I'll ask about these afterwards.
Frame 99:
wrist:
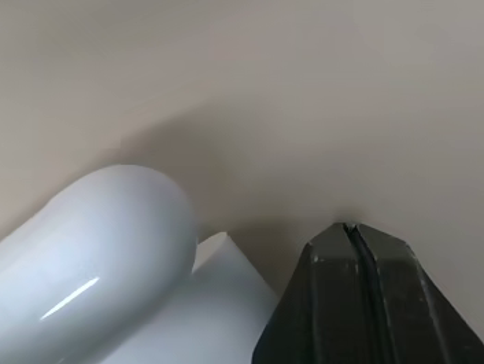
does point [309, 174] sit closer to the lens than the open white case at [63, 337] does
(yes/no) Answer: no
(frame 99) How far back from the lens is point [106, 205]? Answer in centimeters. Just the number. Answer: 7.2
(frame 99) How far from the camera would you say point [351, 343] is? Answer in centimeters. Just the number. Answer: 6.2
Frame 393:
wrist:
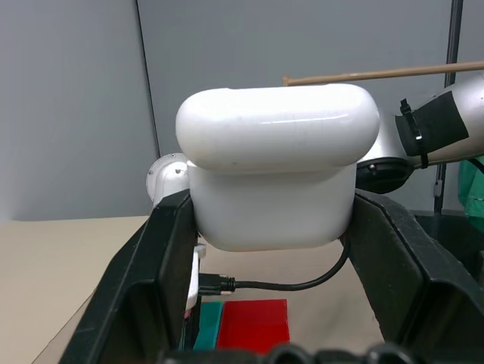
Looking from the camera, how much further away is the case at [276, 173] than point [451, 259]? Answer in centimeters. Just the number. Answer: 2.0
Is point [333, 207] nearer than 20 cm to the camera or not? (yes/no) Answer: yes
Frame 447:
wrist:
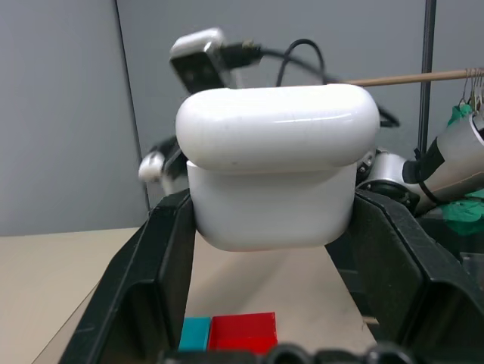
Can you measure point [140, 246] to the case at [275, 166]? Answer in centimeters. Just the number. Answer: 3.8
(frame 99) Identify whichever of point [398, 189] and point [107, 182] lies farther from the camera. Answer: point [398, 189]
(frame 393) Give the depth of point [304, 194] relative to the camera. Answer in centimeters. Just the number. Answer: 8.4
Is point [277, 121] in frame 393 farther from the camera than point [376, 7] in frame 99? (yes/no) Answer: no
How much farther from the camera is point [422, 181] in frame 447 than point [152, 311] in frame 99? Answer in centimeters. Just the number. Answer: 24.3
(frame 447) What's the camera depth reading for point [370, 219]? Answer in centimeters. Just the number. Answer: 8.1
